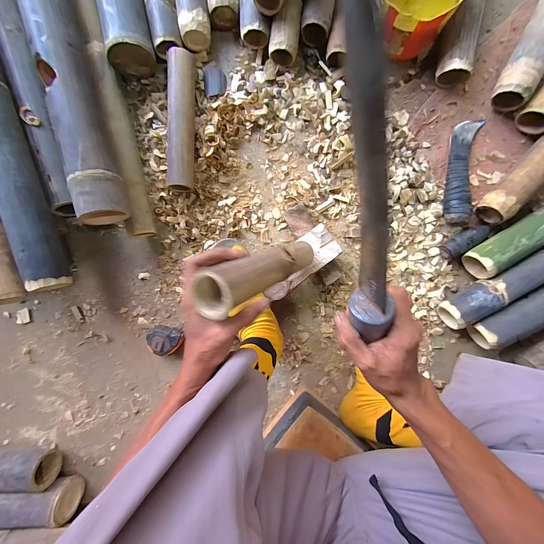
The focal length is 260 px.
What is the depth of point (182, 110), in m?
0.46
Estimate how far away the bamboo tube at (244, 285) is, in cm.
34.0
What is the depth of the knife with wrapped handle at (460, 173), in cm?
49.2
